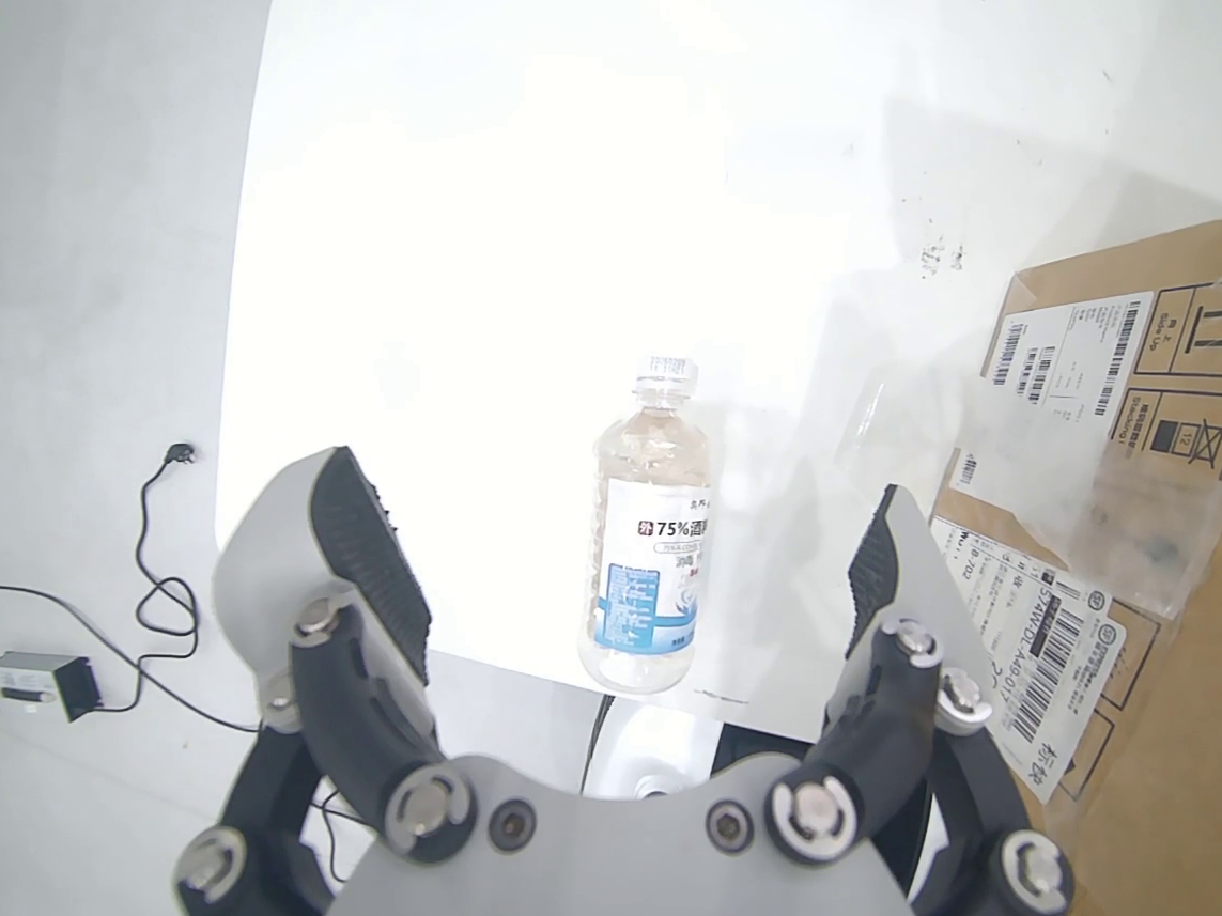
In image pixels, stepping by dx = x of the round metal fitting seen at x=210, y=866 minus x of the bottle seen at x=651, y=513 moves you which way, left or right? left
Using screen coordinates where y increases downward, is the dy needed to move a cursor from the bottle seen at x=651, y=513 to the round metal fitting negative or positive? positive
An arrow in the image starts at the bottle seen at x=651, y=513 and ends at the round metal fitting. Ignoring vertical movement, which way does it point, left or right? left
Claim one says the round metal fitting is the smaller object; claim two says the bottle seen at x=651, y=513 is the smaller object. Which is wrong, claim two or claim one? claim two
